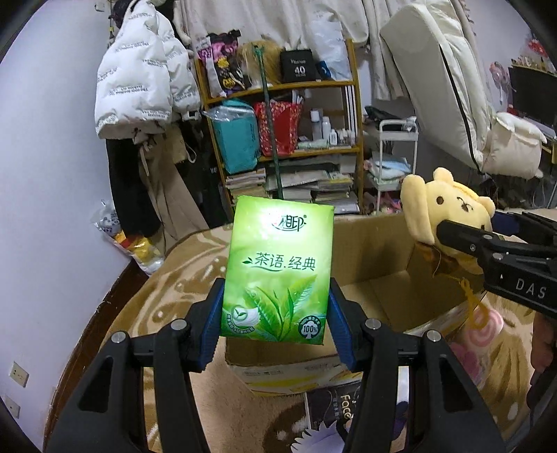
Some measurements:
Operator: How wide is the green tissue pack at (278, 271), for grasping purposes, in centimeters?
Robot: Probably around 5.0 centimeters.
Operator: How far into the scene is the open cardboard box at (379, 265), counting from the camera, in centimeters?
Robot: 26.8 centimeters, roughly.
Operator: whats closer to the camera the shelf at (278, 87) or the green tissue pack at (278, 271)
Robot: The green tissue pack is closer.
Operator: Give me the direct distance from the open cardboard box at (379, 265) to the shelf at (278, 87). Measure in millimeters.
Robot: Somewhere around 822 millimeters.
